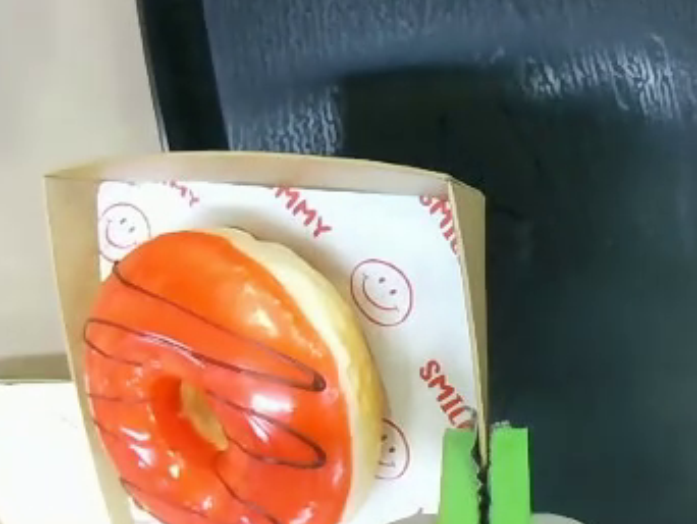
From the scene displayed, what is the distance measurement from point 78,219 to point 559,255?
0.19m

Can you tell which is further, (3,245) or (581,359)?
(3,245)

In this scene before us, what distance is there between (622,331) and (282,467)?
0.20 m

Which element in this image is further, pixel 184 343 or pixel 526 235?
pixel 526 235

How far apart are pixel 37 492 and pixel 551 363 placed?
1.069 feet

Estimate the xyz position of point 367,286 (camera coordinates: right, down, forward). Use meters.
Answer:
(0.004, 0.005, 0.155)

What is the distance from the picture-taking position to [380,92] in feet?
0.97

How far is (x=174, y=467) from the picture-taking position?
16.7 cm

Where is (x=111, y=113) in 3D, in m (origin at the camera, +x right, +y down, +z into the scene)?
(-0.115, -0.070, 0.337)

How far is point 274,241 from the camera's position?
159mm

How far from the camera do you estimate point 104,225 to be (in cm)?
18.1

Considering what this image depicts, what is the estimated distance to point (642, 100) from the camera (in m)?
0.27

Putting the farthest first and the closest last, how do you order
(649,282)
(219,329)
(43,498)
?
1. (43,498)
2. (649,282)
3. (219,329)

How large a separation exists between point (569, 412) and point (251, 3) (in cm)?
22.6

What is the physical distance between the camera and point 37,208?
1.202 feet

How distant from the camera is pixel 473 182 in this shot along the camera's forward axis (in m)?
0.29

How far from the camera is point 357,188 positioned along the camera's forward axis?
0.495 feet

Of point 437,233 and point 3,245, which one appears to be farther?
point 3,245

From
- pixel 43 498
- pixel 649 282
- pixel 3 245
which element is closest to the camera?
pixel 649 282

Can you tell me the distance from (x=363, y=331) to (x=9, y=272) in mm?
299

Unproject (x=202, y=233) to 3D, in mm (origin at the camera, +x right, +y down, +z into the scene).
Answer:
(-31, -6, 157)

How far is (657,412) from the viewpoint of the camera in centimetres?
30.2

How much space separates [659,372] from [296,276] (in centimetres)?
21.1
